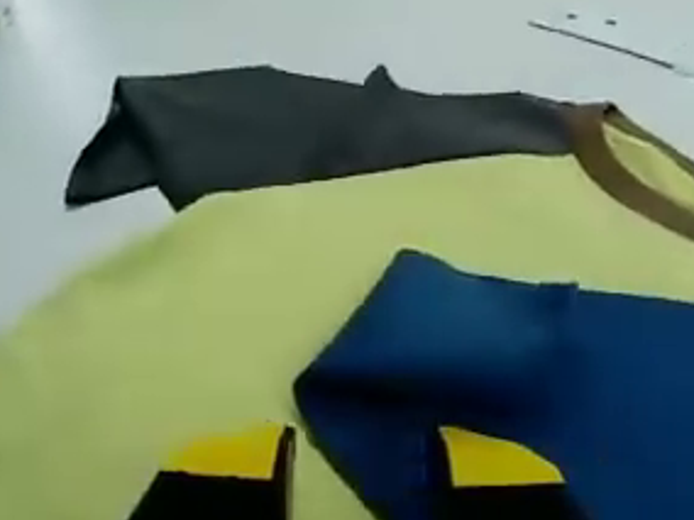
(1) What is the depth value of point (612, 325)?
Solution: It's about 16.4 centimetres away.
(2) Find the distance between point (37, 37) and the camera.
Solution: Somewhere near 61.2 centimetres.
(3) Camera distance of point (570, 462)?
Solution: Approximately 13.5 centimetres.
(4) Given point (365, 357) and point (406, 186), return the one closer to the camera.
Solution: Point (365, 357), I think.
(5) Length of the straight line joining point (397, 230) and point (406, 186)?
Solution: My estimate is 3.0 centimetres.
